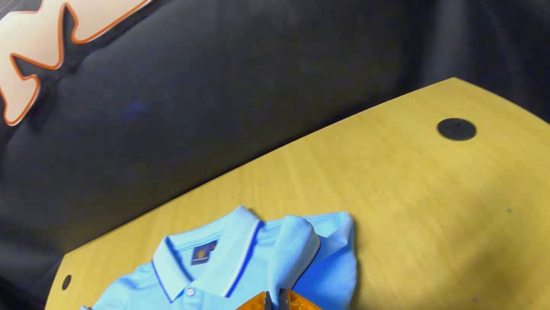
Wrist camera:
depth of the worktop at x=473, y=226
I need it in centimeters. I'd say 15.7 centimeters.
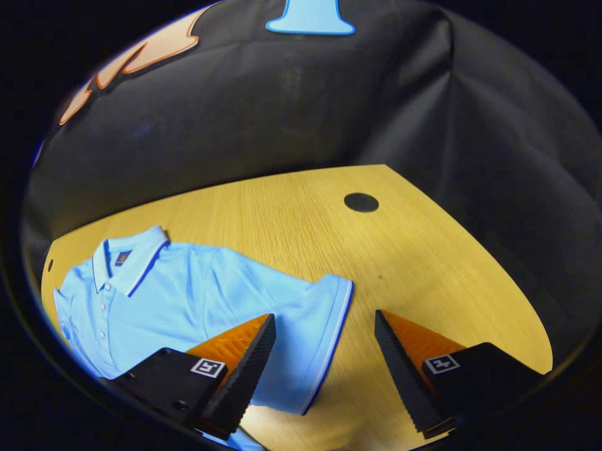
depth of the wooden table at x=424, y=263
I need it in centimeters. I'd say 19.1 centimeters.
